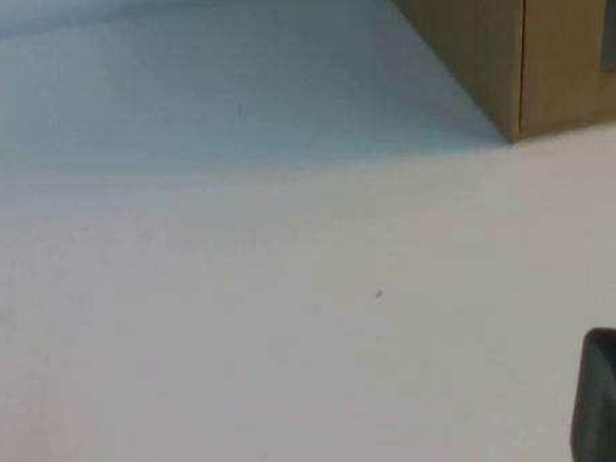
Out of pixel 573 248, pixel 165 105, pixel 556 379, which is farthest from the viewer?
pixel 165 105

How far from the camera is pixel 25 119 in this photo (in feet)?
1.892

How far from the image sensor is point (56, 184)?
49.7 centimetres

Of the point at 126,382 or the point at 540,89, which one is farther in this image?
the point at 540,89

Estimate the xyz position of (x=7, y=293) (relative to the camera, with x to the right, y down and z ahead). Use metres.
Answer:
(-0.148, 0.031, 0.417)

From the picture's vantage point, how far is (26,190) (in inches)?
19.63

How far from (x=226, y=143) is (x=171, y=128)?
1.87 inches

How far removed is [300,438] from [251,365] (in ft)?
0.150

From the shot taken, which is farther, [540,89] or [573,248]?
[540,89]

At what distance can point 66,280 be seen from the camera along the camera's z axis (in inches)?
16.51

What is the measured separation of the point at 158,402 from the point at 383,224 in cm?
14.3

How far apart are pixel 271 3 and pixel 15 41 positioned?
0.217m

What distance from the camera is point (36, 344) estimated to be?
38.3 centimetres

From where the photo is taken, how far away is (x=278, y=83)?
1.839ft

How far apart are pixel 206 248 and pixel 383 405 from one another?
0.141 m

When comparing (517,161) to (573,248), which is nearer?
(573,248)

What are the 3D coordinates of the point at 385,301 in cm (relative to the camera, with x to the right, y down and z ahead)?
(3.4, 3.2, 36.9)

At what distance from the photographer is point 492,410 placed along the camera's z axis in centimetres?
31.2

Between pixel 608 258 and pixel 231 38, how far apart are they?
0.365m

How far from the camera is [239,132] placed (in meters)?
0.514

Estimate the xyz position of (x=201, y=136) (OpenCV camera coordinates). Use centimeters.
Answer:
(-6.7, -5.9, 51.7)

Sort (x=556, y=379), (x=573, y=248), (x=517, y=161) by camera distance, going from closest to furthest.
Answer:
(x=556, y=379) → (x=573, y=248) → (x=517, y=161)

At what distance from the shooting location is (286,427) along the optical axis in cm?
32.1
